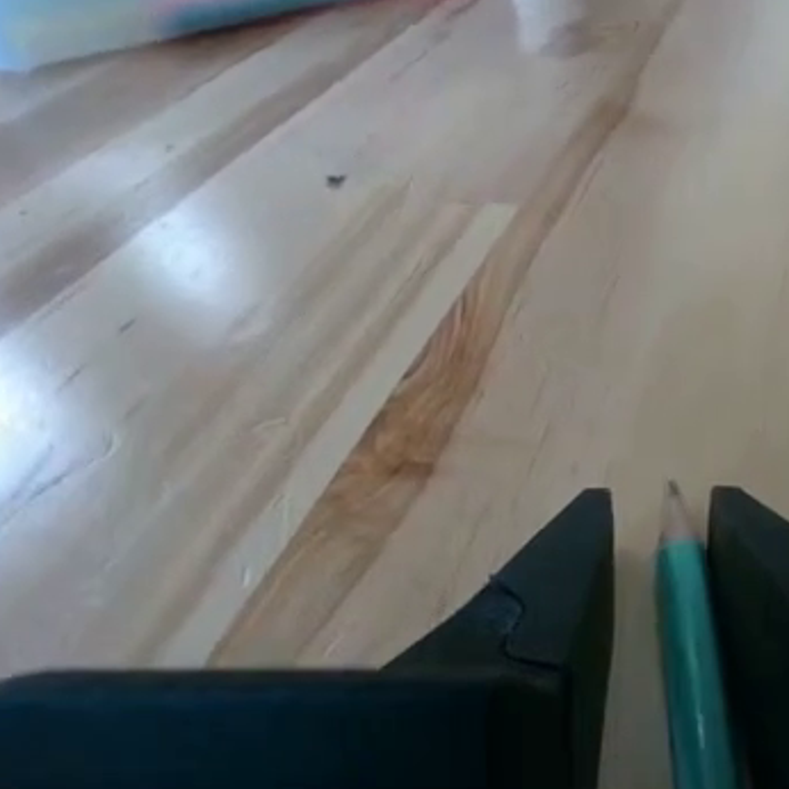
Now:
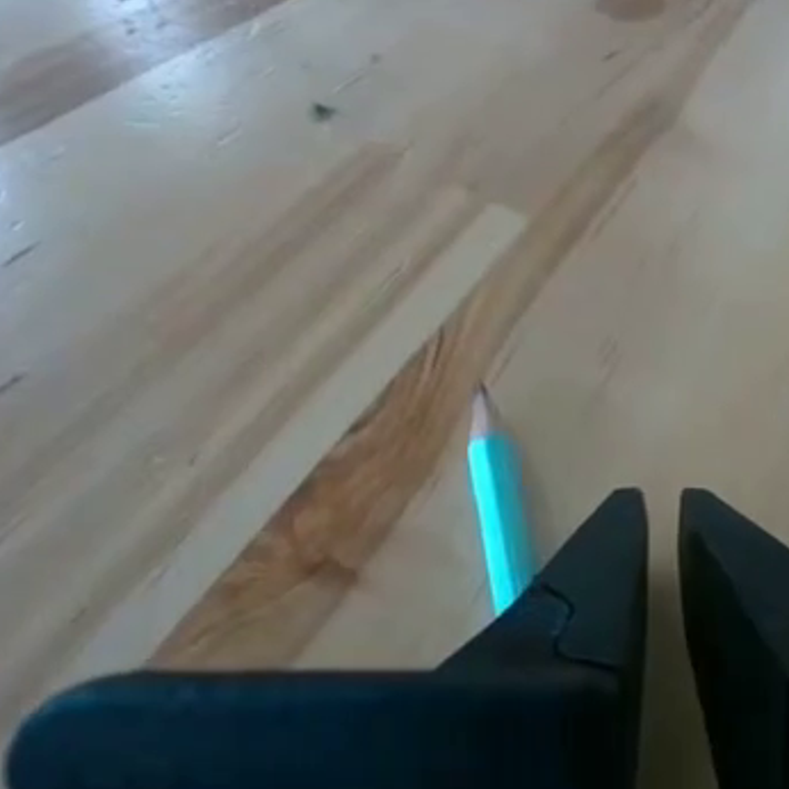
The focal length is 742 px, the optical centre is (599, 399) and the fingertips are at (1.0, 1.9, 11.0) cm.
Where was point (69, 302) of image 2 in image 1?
[172, 343]
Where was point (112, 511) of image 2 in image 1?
[235, 465]
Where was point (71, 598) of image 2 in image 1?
[215, 527]
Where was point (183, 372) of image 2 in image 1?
[271, 364]
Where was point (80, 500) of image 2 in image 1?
[210, 463]
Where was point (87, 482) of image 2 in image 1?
[212, 450]
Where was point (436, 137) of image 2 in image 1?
[431, 171]
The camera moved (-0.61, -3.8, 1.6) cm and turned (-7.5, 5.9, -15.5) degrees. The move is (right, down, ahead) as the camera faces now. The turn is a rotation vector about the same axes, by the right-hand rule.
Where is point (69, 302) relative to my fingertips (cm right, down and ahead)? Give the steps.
Match in image 1: (172, 343)
Lens distortion: small
Without the rotation = (172, 343) rotated by (7.5, -5.9, 15.5) degrees = (97, 102)
Parallax in y = 102 - 302 = -200 px
Pixels from centre = 102 - 399 = -297 px
Depth = (focal length * move down - pixels from centre * move ahead) / parallax = (742 * (-3.8) - (-297) * 1.6) / (-200) = (-2819.6 - (-475.2)) / (-200) = -2344.4 / (-200) = 11.7 cm
Right of the camera ≈ -8.5 cm
Down from the camera ≈ -1.6 cm
Offset = (right, down, depth) - fingertips = (-8.5, -1.6, 11.7) - (1.0, 1.9, 11.0) = (-9.5, -3.5, 0.7) cm
Would closing now pinch that exact spot? no
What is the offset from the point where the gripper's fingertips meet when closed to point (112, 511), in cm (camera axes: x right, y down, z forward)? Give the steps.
Match in image 1: (235, 465)
Lens distortion: small
Without the rotation = (235, 465) rotated by (7.5, -5.9, 15.5) degrees = (142, 253)
Parallax in y = 253 - 511 = -258 px
Pixels from centre = 253 - 399 = -146 px
Depth = (focal length * move down - pixels from centre * move ahead) / parallax = (742 * (-3.8) - (-146) * 1.6) / (-258) = (-2819.6 - (-233.6)) / (-258) = -2586 / (-258) = 10.0 cm
Right of the camera = (x - centre x) * depth / focal length = (112 - 599) * 10.0 / 742 = -6.6 cm
Down from the camera = (y - centre y) * depth / focal length = (511 - 399) * 10.0 / 742 = 1.5 cm
Offset = (right, down, depth) - fingertips = (-6.6, 1.5, 10.0) - (1.0, 1.9, 11.0) = (-7.6, -0.4, -1.0) cm
Would closing now pinch that exact spot? no
